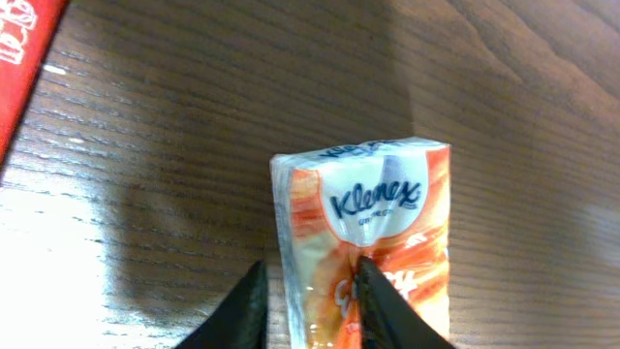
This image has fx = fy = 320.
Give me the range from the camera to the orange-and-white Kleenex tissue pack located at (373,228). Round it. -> approximately 9 centimetres
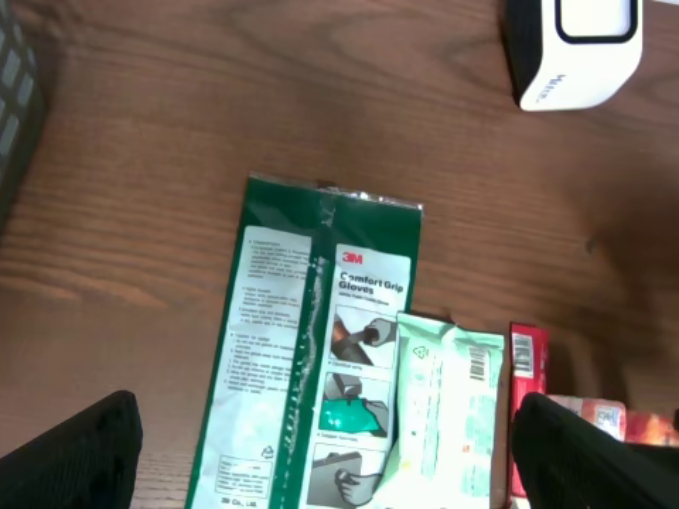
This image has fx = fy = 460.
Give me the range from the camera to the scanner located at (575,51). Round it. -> approximately 36 centimetres
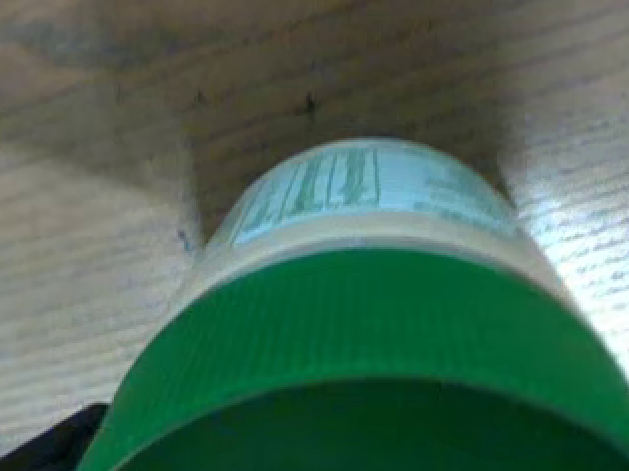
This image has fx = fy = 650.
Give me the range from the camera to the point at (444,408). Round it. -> approximately 6 centimetres
